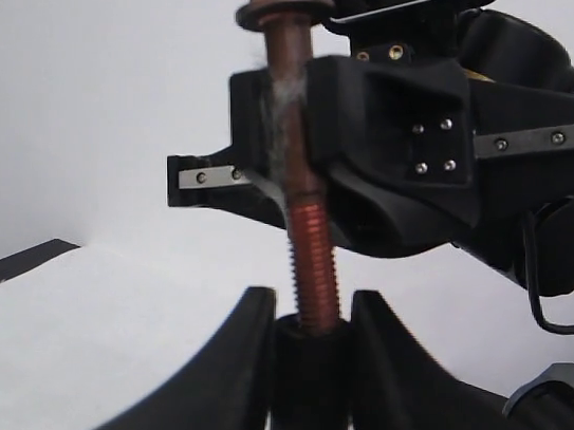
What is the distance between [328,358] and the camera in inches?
4.08

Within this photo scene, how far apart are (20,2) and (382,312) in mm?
842

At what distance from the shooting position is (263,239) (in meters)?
0.76

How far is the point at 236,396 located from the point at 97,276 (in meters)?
0.76

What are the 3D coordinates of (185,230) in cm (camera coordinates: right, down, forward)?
(-15.3, 2.4, 79.7)

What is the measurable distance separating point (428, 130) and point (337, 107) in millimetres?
55

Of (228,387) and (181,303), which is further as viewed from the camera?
(181,303)

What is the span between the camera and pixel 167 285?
79.9cm

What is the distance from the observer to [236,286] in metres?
0.80

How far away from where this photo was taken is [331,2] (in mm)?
101

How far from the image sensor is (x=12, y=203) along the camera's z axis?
88.1 centimetres

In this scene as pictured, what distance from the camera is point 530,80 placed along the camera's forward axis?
0.23 m

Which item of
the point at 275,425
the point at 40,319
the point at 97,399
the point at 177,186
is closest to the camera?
the point at 275,425

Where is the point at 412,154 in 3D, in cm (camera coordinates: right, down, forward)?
(3.4, -1.6, 14.0)

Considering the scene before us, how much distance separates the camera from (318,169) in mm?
100

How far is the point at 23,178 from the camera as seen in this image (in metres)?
0.86

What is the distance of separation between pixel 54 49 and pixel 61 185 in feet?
0.69

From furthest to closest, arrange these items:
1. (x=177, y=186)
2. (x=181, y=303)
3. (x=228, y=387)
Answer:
(x=181, y=303)
(x=177, y=186)
(x=228, y=387)

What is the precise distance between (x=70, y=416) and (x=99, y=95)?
0.45 metres

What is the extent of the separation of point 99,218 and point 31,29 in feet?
0.97

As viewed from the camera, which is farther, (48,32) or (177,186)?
(48,32)

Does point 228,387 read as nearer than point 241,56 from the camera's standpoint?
Yes

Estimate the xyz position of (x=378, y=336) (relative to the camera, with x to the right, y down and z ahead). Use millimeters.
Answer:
(16, 22, 94)
